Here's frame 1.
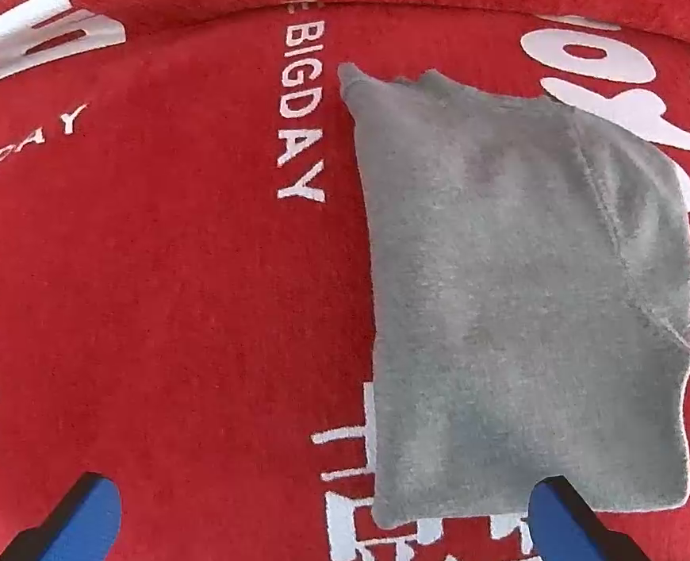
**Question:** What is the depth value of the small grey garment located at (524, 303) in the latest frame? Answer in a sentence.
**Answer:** The small grey garment located at (524, 303) in the latest frame has a depth from the camera of 23.8 cm.

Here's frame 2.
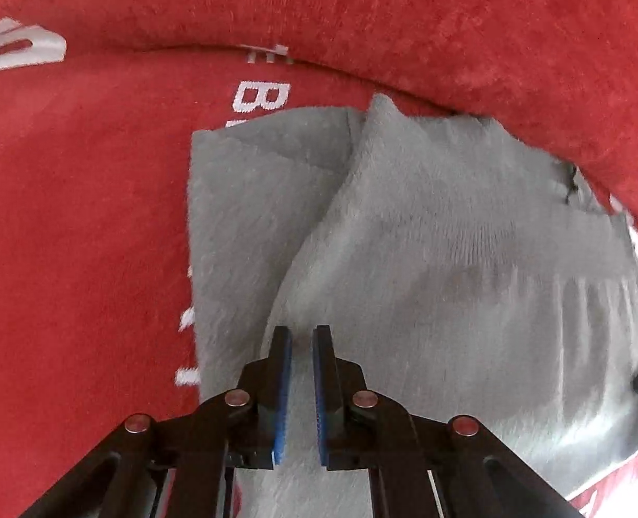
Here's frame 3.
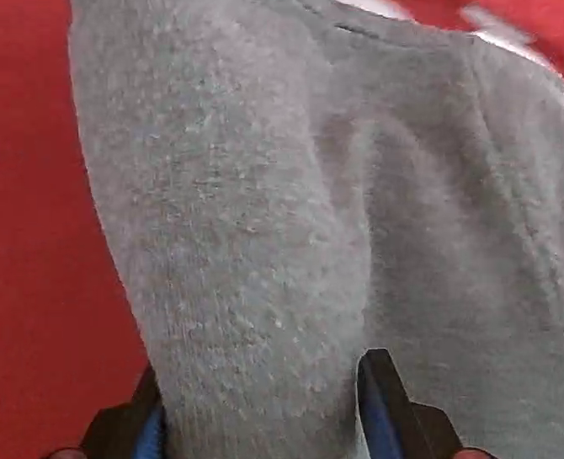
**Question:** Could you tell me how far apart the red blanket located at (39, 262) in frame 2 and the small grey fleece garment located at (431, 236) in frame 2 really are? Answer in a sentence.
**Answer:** The Euclidean distance from the red blanket located at (39, 262) in frame 2 to the small grey fleece garment located at (431, 236) in frame 2 measures 21.6 cm.

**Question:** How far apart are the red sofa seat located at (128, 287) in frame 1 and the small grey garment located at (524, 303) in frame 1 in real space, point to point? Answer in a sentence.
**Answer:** The distance from the red sofa seat located at (128, 287) in frame 1 to the small grey garment located at (524, 303) in frame 1 is 24.9 cm.

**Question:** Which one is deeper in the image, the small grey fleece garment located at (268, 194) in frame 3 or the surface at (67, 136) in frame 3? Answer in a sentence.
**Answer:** Between the surface at (67, 136) in frame 3 and the small grey fleece garment located at (268, 194) in frame 3, the object deeper in the scene is the surface at (67, 136) in frame 3.

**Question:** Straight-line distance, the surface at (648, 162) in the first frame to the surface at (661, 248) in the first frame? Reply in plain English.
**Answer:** Straight-line distance, the surface at (648, 162) in the first frame to the surface at (661, 248) in the first frame: 6.0 cm.

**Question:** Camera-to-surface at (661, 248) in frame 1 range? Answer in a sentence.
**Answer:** The range from the camera to the surface at (661, 248) in frame 1 is 25.0 cm.

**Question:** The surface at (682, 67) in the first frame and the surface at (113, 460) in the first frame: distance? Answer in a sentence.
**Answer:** The segment joining the surface at (682, 67) in the first frame and the surface at (113, 460) in the first frame has a length of 57.2 cm.

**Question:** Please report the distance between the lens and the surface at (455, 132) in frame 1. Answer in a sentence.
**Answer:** The surface at (455, 132) in frame 1 lies at roughly 27.2 cm from the camera.

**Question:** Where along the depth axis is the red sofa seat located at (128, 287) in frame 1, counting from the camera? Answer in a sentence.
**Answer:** From the lens, the red sofa seat located at (128, 287) in frame 1 is about 30.9 cm away.

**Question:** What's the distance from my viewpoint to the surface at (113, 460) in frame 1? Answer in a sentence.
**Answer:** From the lens, the surface at (113, 460) in frame 1 is about 27.7 cm away.

